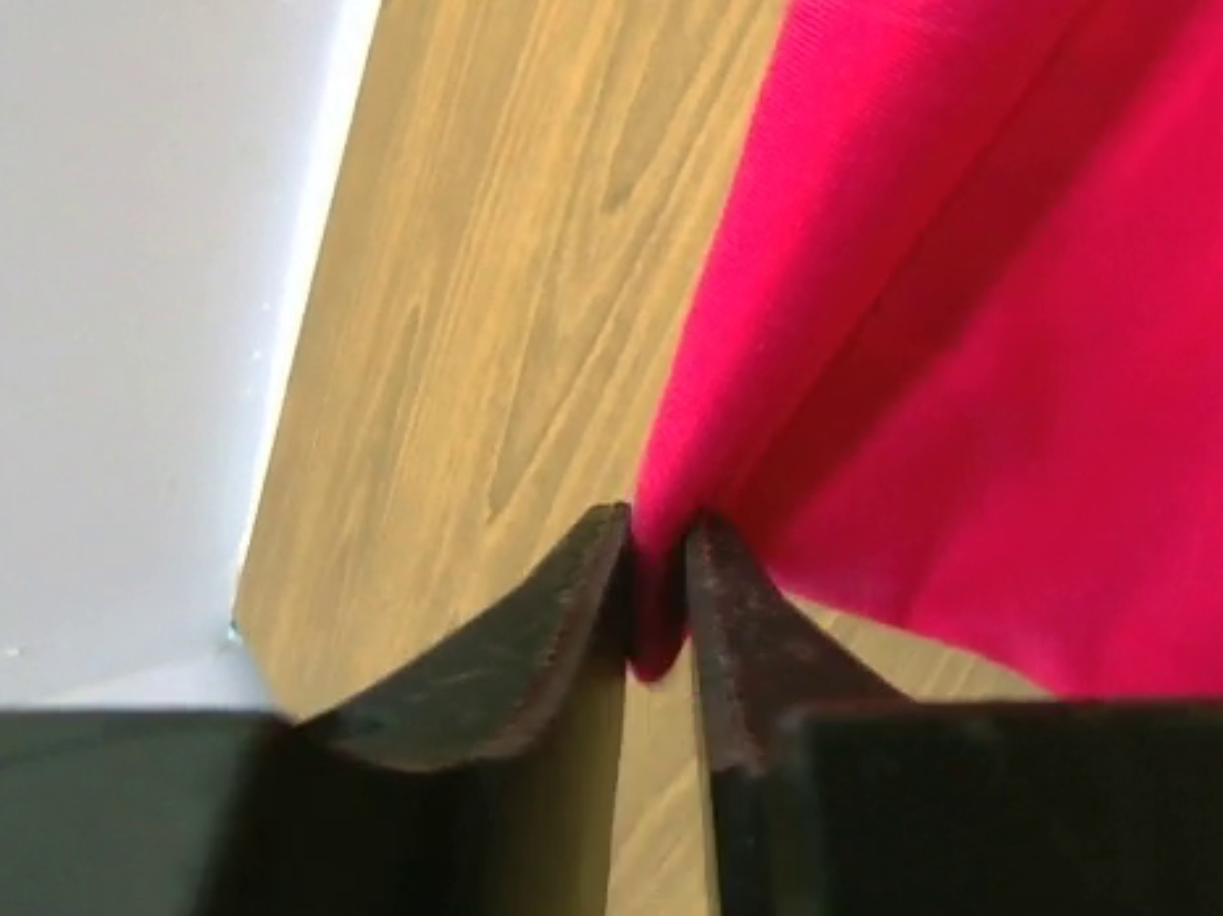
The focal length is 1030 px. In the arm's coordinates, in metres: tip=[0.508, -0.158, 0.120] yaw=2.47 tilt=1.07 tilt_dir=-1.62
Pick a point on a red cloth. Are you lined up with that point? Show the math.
Red cloth: pixel (1103, 364)
Spot straight below the gripper: (922, 472)
Offset right in the image: about 0.029 m
Offset up in the image: about 0.021 m
Image right, in the arm's axes = (cos(yaw), sin(yaw)) = (cos(2.47), sin(2.47)) = (-0.783, 0.622)
Image up, in the arm's axes = (-sin(yaw), cos(yaw)) = (-0.622, -0.783)
Move = offset right * image right + offset up * image up = 0.029 * (-0.783, 0.622) + 0.021 * (-0.622, -0.783) = (-0.036, 0.002) m
Goal = tip + move = (0.508, -0.158) + (-0.036, 0.002) = (0.472, -0.156) m
Distance to move = sqrt((-0.036)^2 + 0.002^2) = 0.036 m
Lined up (within 0.02 m)? 0.036 >= 0.02, so no
